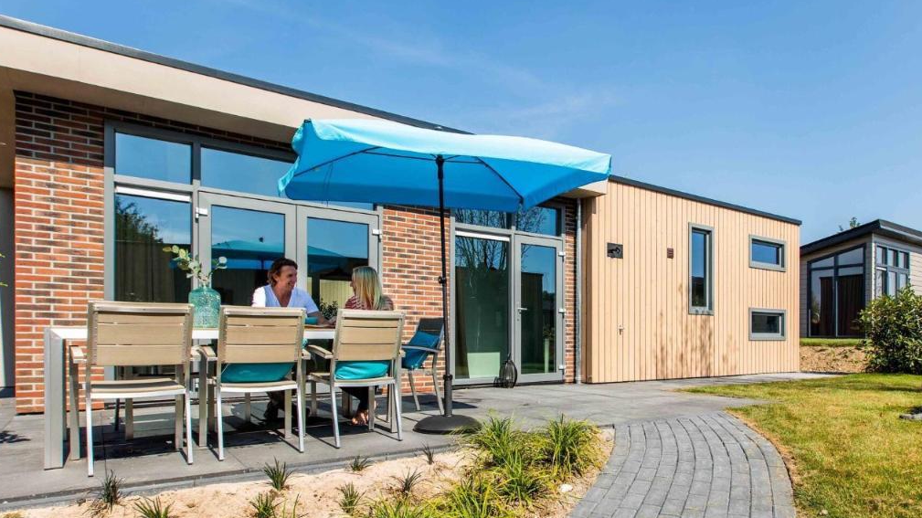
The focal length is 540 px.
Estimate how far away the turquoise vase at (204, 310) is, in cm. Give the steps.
Edges: (204, 286), (204, 328)
True span ≈ 32.0 cm
Apparent span = 328 - 286 = 42 px
Depth = focal length · true span / apparent span = 540 · 32.0 / 42 = 411.4 cm
